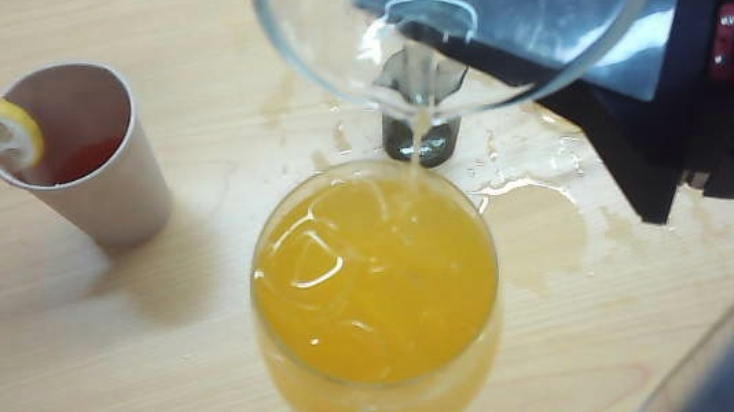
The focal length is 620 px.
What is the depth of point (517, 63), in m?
0.125
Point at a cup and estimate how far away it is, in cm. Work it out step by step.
Position in the image: (96, 175)
Edges: (51, 208), (130, 89)
Size in the image = √((130 − 51)² + (208 − 89)²) = 143 px
Real size ≈ 7.1 cm
Depth = focal length × real size ÷ size in the image = 620 × 7.1 ÷ 143 = 30.8 cm
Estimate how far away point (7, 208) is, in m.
0.391
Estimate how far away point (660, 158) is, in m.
0.122
